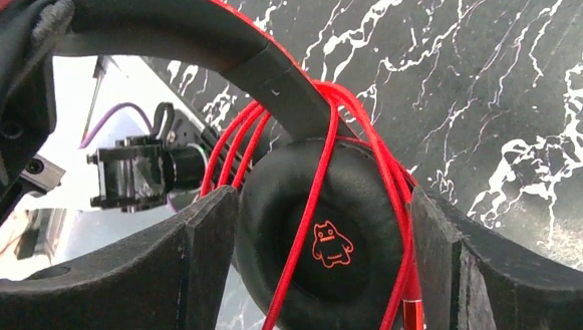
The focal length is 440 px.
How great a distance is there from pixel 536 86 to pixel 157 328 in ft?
1.10

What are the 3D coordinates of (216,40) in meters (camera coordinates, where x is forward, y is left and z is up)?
(0.157, 0.026, 0.044)

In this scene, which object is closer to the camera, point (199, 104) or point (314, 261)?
point (314, 261)

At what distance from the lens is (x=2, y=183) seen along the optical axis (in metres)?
0.15

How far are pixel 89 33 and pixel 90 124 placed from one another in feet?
2.53

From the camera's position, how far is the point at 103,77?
30.93 inches

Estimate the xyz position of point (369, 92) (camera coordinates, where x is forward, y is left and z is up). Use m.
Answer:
(0.429, -0.079, 0.073)

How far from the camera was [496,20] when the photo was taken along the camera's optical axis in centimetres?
34.0

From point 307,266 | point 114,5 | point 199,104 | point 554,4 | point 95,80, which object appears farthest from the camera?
point 95,80

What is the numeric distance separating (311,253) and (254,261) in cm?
3.0

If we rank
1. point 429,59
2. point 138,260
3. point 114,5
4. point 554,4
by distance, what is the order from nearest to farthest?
point 138,260 → point 114,5 → point 554,4 → point 429,59

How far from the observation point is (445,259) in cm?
10.0

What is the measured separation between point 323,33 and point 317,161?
0.31 meters

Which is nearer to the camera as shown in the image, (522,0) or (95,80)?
(522,0)

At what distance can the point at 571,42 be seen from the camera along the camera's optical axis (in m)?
0.30

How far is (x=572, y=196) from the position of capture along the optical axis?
12.37 inches

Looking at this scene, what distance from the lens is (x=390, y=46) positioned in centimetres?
40.9

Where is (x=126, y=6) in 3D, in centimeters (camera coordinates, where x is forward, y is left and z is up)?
(12.7, 4.6, 4.5)

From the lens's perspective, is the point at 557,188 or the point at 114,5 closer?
the point at 114,5

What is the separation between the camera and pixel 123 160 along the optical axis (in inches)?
19.44

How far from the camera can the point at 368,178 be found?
17.4cm

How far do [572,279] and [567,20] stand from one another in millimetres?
318

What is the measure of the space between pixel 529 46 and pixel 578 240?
0.517ft
